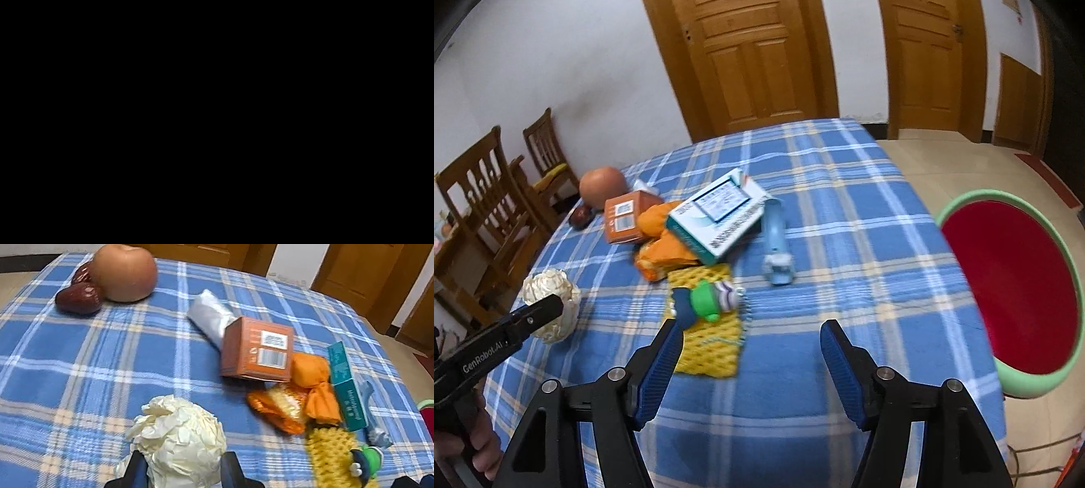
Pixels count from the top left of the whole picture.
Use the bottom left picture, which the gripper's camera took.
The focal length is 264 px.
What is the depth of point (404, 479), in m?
0.121
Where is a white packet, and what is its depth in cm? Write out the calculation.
Pixel: (212, 317)
Edge pixels: (200, 330), (225, 305)
Apparent size = √((225 − 200)² + (330 − 305)²) = 35 px
True size ≈ 3.4 cm
Distance from the camera = focal length × true size / apparent size = 264 × 3.4 / 35 = 25.6 cm
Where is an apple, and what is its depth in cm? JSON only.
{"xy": [127, 273], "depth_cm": 24.2}
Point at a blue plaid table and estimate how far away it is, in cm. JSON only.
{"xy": [28, 382], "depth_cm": 18.1}
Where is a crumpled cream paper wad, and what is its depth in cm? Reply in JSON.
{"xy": [180, 445], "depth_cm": 10.5}
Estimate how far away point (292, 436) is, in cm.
19.4
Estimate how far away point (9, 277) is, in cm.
133.8
